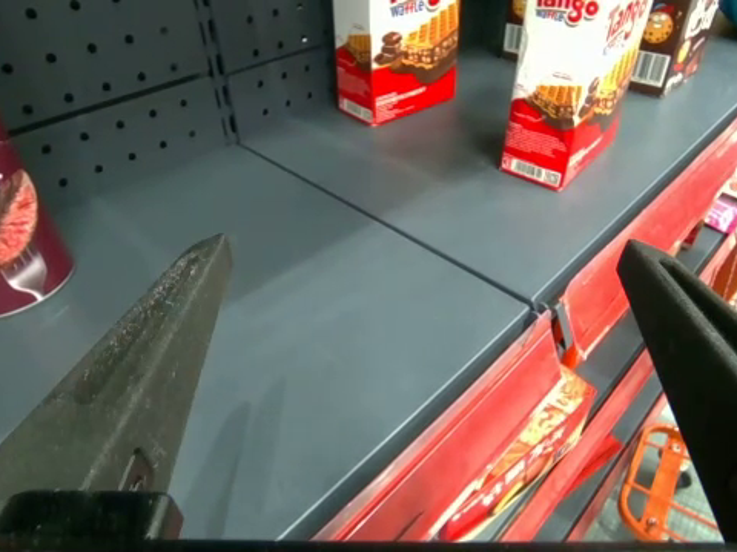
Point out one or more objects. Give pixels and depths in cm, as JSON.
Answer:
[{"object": "grey shelf", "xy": [353, 307], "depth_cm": 26.2}]

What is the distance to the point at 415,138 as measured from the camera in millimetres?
397

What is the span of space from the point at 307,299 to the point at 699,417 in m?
0.199

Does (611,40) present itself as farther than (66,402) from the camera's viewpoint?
Yes

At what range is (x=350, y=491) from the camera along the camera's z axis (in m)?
0.195

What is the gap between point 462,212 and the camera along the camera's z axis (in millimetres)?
324

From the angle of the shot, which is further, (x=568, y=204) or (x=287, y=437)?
(x=568, y=204)

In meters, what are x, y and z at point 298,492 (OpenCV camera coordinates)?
(-0.027, 0.083, 0.193)

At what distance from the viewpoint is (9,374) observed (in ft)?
0.782

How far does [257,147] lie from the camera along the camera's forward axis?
0.382 m

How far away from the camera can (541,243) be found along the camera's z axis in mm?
301

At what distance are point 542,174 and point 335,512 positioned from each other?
261 mm

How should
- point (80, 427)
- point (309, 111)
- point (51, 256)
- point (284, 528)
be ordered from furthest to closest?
point (309, 111) > point (51, 256) > point (284, 528) > point (80, 427)

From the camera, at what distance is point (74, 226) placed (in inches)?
12.61

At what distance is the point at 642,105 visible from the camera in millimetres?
451

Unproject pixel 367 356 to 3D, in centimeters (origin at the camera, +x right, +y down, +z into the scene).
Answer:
(0.0, 3.8, 23.9)

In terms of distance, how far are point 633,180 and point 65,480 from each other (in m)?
0.379

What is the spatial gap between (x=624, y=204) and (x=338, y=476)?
25.9 cm
